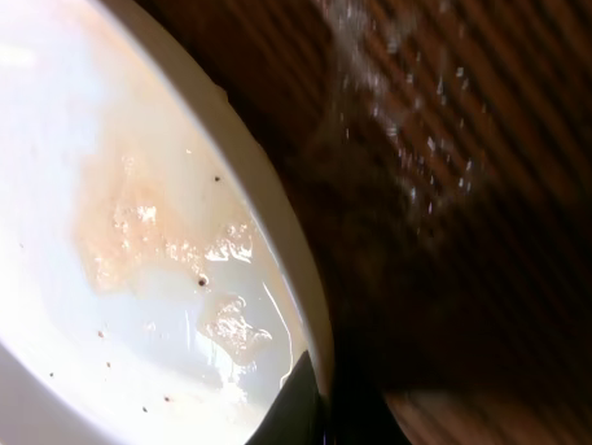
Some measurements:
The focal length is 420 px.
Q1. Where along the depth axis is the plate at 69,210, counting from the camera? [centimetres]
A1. The plate at 69,210 sits about 12.0 centimetres away.

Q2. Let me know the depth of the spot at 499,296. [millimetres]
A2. Depth: 70 millimetres.

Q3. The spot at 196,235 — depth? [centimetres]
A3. It's roughly 9.7 centimetres from the lens.

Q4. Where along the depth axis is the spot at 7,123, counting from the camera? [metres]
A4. The spot at 7,123 sits about 0.118 metres away.

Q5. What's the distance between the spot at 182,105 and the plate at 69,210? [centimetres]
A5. About 5.6 centimetres, straight-line.

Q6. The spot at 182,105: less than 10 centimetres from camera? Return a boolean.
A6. True

